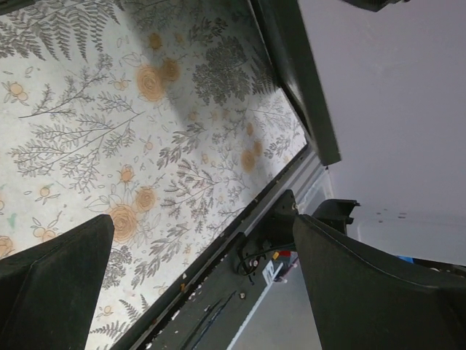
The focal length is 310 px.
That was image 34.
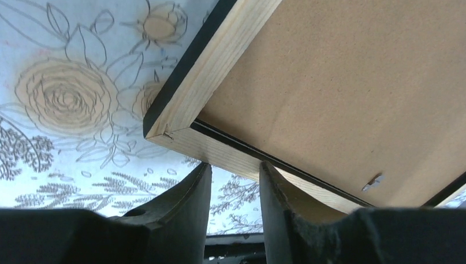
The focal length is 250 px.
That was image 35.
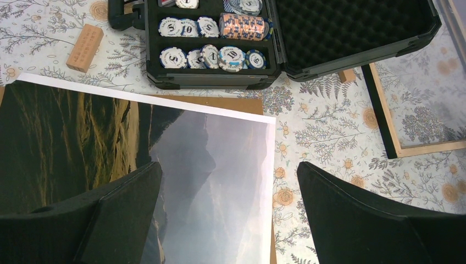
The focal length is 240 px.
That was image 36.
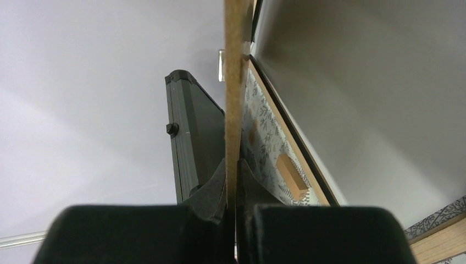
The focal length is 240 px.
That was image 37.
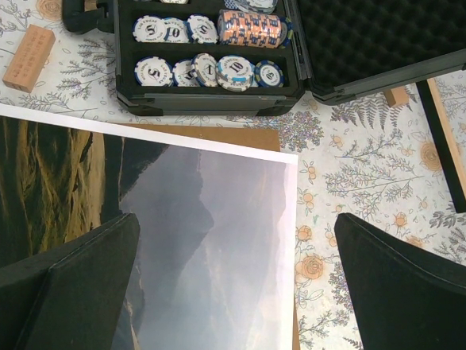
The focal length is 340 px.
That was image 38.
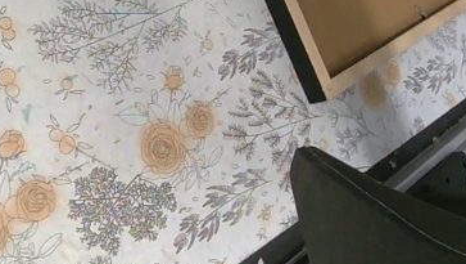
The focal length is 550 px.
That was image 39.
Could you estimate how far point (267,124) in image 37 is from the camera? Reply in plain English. I'd estimate 45.8 cm.
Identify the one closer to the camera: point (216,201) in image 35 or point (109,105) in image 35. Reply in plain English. I'd say point (109,105) in image 35.
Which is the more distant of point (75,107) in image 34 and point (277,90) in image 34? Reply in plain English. point (277,90) in image 34
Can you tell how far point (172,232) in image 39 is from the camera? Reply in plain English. 41.1 cm, roughly.
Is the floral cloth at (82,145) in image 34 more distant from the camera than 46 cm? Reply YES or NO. NO
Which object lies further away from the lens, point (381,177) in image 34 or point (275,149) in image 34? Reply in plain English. I'd go with point (381,177) in image 34.
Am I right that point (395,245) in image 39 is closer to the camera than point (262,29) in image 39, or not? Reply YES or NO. YES
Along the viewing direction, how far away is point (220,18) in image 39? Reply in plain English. The depth is 46.6 cm.
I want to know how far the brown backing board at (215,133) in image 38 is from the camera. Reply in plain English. It's roughly 40.5 cm from the lens.
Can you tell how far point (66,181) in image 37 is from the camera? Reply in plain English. That's 74.8 cm.
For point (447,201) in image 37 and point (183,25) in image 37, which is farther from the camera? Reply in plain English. It would be point (183,25) in image 37.
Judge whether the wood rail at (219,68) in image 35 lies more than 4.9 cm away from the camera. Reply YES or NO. YES
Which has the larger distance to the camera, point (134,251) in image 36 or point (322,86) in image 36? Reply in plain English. Point (322,86) in image 36, by depth.
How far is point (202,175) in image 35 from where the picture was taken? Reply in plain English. Depth: 11.7 cm.
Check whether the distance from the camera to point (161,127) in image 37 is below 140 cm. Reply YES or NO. YES
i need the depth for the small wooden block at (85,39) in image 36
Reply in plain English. The small wooden block at (85,39) in image 36 sits about 35.6 cm away.
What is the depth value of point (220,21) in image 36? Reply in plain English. The depth is 36.8 cm.
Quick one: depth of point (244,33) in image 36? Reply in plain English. Depth: 37.3 cm.
